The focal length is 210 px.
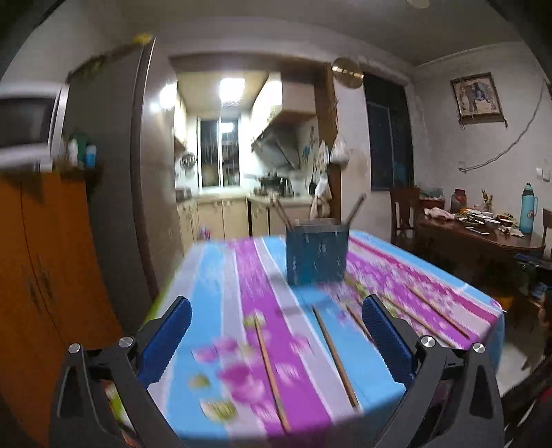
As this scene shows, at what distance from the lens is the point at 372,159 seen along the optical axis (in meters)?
1.863

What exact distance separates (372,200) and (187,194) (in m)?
2.508

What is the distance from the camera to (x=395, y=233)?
1.977 m

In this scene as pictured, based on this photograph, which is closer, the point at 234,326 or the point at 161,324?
the point at 161,324

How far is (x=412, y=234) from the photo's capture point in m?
1.965

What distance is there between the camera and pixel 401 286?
45.0 cm

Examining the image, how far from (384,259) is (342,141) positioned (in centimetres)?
133.9

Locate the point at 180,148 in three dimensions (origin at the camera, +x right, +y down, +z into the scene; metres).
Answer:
(-1.530, -1.397, 3.013)

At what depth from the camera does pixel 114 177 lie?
731 mm

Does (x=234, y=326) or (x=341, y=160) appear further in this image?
(x=341, y=160)

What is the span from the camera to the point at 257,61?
1395 mm

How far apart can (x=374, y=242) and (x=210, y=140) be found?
349.6cm

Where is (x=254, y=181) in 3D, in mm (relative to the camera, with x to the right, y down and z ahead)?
(-369, -926, 3638)

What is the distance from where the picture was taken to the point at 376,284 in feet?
1.548

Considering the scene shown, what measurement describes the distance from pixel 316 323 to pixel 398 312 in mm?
173

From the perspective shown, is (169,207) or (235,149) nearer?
(169,207)

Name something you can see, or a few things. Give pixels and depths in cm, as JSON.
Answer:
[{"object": "worktop", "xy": [214, 276], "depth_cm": 55.8}, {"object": "holder", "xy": [316, 255], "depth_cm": 47.2}]

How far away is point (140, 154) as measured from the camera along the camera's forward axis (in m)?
0.743
